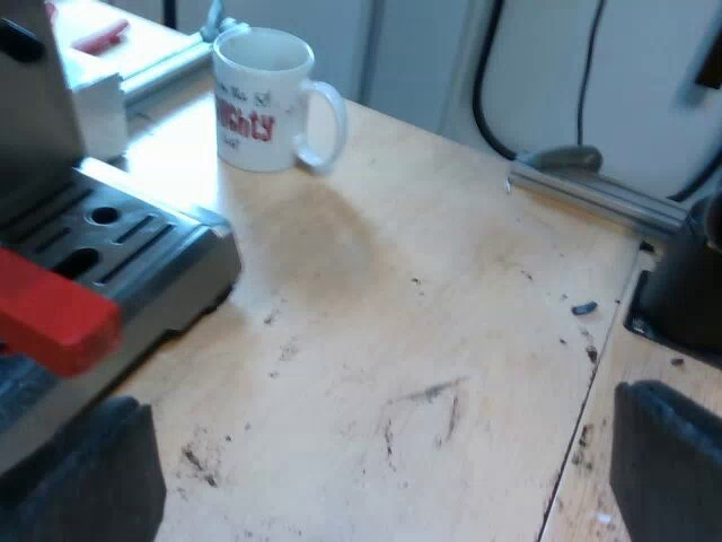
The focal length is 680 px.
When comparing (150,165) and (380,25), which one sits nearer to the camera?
(150,165)

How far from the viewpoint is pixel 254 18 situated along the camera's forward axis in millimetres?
1508

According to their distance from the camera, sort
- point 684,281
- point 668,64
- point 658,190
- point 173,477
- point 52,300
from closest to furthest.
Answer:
point 52,300
point 173,477
point 684,281
point 668,64
point 658,190

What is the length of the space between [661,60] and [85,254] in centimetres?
119.2

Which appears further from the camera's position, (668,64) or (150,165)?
(668,64)

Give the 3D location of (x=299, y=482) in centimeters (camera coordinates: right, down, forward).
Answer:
(-3.9, 10.9, 38.3)

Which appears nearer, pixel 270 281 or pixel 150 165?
pixel 270 281

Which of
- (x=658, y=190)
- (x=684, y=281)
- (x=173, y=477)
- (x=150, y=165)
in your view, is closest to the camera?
(x=173, y=477)

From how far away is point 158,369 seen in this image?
0.425 m

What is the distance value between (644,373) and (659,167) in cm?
104.3

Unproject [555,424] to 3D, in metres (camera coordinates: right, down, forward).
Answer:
(0.120, 0.088, 0.444)

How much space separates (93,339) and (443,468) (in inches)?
10.24

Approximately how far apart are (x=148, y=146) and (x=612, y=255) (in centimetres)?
41.4

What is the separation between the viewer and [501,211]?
61.5 cm

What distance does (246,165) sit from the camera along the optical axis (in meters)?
0.597

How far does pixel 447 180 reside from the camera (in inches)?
25.16

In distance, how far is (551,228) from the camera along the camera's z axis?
1.990ft

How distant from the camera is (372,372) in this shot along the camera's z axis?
17.76 inches

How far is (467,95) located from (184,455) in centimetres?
125.7

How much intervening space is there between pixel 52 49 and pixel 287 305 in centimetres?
22.0

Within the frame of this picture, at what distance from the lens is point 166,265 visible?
41.2 cm

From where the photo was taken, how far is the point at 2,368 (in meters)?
0.341

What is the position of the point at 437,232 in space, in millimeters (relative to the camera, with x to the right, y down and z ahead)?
(56, -47, 577)
